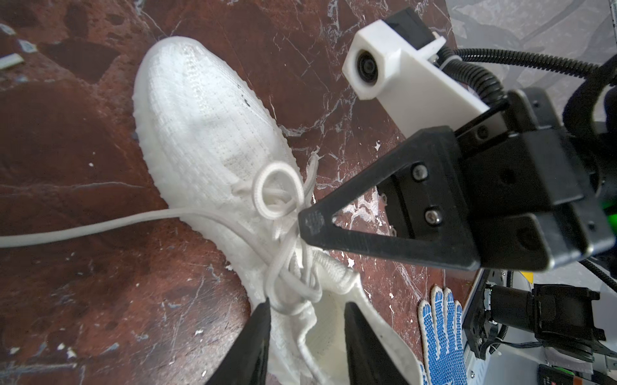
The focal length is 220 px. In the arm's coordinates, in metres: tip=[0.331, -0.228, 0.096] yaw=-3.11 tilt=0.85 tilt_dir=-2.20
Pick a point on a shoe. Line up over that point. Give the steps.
Shoe: at (219, 159)
Spot straight below the gripper: (280, 303)
Offset right in the image ≈ -0.028 m
Offset up in the image ≈ 0.075 m
Image right, in the arm's axes = (cos(yaw), sin(yaw)) = (cos(-3.11), sin(-3.11)) = (-1.000, -0.032)
Image up, in the arm's axes = (-sin(yaw), cos(yaw)) = (0.032, -1.000)
Move = offset right * image right + offset up * image up = -0.028 * (-1.000, -0.032) + 0.075 * (0.032, -1.000) = (0.030, -0.074) m
New position = tip + move = (0.331, -0.228) + (0.030, -0.074) = (0.361, -0.302) m
Distance to move = sqrt(0.030^2 + (-0.074)^2) = 0.080 m
Lined up before the move (within 0.02 m)? 0.080 >= 0.02, so no
